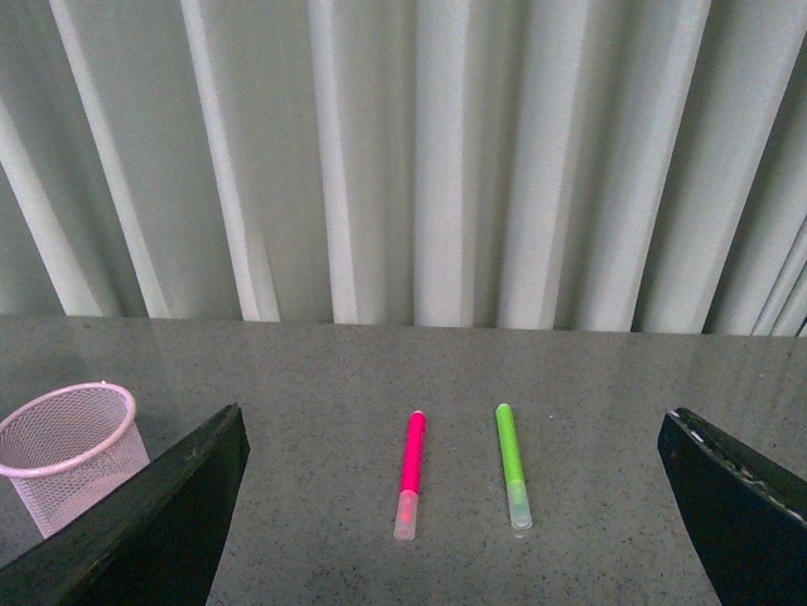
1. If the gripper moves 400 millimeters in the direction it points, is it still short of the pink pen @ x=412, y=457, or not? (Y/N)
N.
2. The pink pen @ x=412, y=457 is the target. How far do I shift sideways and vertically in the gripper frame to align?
Left 1 millimeter and down 259 millimeters.
